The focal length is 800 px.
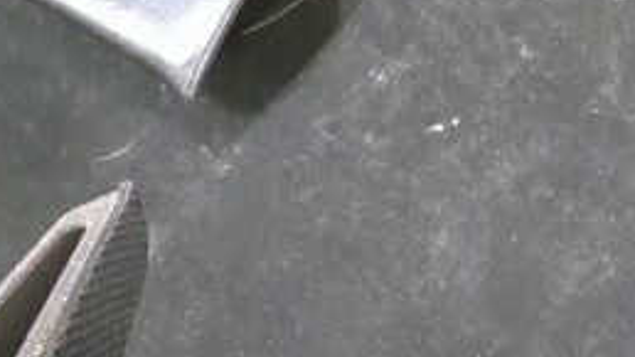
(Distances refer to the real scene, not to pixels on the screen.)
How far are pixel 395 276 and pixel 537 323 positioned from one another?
0.047 meters

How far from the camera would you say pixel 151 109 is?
0.310 meters

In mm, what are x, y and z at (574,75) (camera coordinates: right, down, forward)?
(83, -33, 256)

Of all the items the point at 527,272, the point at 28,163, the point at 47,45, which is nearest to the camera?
the point at 527,272

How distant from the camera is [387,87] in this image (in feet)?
0.913

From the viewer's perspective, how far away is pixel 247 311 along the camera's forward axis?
0.856ft

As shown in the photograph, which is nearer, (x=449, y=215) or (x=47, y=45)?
(x=449, y=215)

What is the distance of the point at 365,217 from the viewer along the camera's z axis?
26.0 cm

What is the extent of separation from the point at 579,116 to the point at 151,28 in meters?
0.147

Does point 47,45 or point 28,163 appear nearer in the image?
point 28,163

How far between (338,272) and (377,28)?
0.091m

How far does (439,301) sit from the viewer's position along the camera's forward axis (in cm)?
24.0

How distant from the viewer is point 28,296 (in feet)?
0.339

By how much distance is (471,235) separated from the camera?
0.805ft

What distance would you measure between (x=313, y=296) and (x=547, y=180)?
3.23 inches

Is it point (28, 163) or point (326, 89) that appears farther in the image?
point (28, 163)

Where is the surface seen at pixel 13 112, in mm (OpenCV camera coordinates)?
(-121, -26, 333)

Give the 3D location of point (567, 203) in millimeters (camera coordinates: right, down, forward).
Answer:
(76, 8, 239)

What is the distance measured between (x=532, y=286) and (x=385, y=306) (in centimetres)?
4.6

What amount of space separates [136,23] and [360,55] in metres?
0.079

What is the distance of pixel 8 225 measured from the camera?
31.0 cm

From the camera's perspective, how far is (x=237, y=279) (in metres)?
0.268

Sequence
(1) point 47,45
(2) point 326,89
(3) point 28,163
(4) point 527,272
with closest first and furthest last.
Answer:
(4) point 527,272, (2) point 326,89, (3) point 28,163, (1) point 47,45
